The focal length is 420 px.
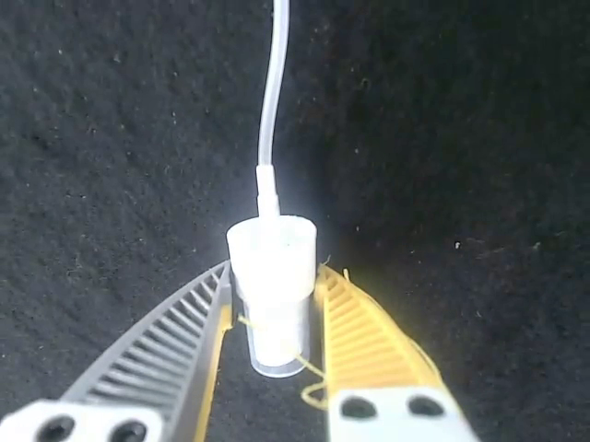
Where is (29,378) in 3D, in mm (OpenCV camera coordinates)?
(-112, 71, 184)

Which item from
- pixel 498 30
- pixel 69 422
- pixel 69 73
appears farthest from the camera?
pixel 69 73

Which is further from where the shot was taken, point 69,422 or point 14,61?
point 14,61

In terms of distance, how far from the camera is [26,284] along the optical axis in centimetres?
16.4

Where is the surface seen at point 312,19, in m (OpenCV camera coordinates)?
(0.007, -0.050, 0.108)

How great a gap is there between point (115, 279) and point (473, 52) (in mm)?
134

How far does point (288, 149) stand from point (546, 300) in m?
0.084

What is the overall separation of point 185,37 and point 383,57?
54 mm

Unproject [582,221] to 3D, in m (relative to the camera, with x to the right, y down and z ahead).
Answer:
(0.077, 0.002, 0.109)

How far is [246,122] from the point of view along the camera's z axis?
0.396 feet

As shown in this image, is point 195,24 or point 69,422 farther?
point 195,24

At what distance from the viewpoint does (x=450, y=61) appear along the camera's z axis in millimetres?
104

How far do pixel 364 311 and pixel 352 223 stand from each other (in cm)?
3.0

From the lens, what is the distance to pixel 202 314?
0.101 m

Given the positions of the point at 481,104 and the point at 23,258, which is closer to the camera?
the point at 481,104

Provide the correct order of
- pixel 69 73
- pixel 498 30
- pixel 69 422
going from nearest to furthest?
pixel 69 422 < pixel 498 30 < pixel 69 73

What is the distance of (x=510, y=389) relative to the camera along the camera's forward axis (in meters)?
0.131

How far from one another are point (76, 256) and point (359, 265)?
0.332ft

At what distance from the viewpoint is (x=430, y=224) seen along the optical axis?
0.391ft

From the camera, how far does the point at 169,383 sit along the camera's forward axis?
0.082 m

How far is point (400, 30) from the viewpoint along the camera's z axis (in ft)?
0.342

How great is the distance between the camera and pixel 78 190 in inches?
5.61

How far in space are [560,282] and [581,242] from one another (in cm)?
1.2
